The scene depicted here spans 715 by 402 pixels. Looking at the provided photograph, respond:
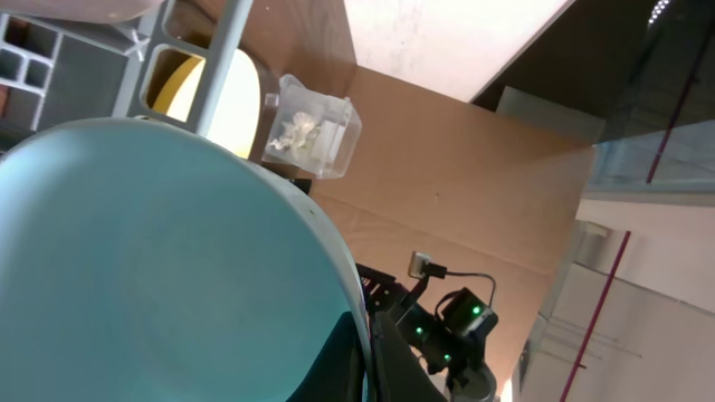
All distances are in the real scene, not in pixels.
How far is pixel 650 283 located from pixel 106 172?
3.33 meters

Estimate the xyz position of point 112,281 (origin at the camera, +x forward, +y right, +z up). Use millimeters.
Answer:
(131, -90, -29)

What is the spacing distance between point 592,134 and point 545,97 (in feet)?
0.59

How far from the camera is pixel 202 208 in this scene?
12.1 centimetres

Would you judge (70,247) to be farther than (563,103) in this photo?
No

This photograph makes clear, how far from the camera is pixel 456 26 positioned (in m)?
0.67

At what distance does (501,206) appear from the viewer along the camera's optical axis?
1.08m

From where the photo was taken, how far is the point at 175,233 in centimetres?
12.7

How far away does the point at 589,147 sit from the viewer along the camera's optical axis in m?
1.06

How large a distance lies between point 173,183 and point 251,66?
1.052ft

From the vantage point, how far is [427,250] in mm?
1091

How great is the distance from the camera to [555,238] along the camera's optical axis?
106.9 cm

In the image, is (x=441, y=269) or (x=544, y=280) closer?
(x=441, y=269)

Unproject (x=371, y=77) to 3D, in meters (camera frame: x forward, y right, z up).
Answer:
(1.100, 0.033, 0.377)

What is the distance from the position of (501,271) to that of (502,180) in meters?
0.27

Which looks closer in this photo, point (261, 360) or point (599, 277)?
point (261, 360)

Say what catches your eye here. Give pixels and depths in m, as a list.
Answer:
- bowl [169,257]: 0.131 m

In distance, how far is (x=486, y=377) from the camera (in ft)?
1.76
